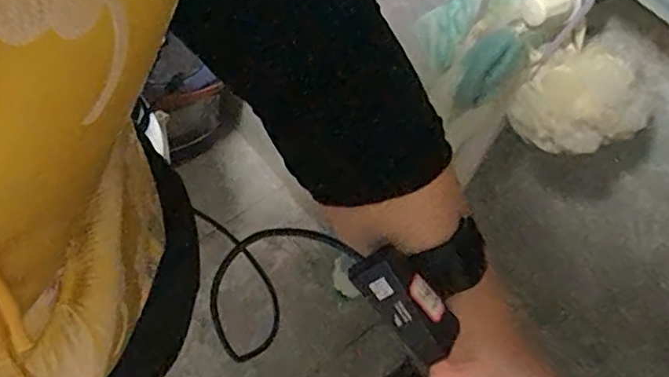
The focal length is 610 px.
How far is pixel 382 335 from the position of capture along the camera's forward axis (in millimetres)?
1343

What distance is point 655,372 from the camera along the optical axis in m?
0.89

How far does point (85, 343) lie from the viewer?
31.6 centimetres

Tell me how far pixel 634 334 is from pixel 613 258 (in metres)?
0.12

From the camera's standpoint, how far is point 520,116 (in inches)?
25.55

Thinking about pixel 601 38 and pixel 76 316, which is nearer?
pixel 76 316

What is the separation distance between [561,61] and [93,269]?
50.0cm

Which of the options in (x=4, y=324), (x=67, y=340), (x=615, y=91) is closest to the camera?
(x=4, y=324)

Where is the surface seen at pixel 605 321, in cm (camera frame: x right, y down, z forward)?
(36.4, 18.0, 90.8)

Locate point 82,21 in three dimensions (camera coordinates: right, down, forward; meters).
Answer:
(-0.075, -0.050, 0.171)

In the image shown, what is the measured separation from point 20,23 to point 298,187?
1.35 metres

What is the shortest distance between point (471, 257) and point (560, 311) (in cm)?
60.7

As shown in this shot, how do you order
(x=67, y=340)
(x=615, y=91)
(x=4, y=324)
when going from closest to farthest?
(x=4, y=324) → (x=67, y=340) → (x=615, y=91)

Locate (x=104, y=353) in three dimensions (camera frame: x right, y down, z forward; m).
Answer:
(-0.124, 0.088, 0.320)

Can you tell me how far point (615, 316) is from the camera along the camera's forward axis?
35.12 inches

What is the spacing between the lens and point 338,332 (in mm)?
1352

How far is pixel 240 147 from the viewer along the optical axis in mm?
1560

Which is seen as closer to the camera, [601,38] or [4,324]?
[4,324]

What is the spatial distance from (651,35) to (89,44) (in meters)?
0.62

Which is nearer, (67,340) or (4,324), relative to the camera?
(4,324)

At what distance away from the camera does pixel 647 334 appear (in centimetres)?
86.8

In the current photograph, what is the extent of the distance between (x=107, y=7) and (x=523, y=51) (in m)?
0.54

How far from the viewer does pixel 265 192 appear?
5.074 feet
